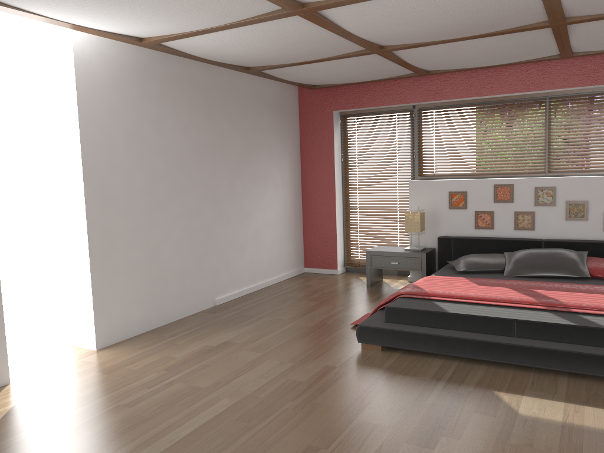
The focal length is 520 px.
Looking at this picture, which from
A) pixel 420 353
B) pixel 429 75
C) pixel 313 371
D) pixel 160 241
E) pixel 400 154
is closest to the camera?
pixel 313 371

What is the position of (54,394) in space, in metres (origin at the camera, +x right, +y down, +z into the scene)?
(-1.57, 1.06, 3.32)

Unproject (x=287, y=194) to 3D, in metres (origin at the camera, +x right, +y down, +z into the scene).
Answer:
(-0.18, -0.40, 6.65)

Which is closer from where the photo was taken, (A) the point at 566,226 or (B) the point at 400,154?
(A) the point at 566,226

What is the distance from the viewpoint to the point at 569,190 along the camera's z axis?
210 inches

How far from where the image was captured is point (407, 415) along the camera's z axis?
2.87m

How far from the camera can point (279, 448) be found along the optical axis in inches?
101

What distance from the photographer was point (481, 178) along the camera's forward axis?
6031 millimetres

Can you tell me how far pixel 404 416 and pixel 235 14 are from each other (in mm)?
2629

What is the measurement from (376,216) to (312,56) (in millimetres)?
2676

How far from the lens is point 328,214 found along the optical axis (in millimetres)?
6805

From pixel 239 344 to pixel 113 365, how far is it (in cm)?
95

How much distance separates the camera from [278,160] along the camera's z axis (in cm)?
644

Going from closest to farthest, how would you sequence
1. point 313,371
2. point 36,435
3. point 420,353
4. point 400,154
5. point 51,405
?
1. point 36,435
2. point 51,405
3. point 313,371
4. point 420,353
5. point 400,154

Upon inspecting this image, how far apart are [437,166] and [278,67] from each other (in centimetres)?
233

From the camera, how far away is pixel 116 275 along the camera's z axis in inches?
169

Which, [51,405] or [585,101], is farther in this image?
[585,101]

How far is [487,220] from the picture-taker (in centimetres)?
575

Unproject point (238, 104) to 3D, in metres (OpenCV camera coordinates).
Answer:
(-0.69, -1.33, 5.70)

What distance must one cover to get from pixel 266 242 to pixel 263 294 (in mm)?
680

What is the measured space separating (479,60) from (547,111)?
4.26ft

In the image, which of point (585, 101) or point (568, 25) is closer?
point (568, 25)

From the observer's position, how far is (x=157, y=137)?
183 inches
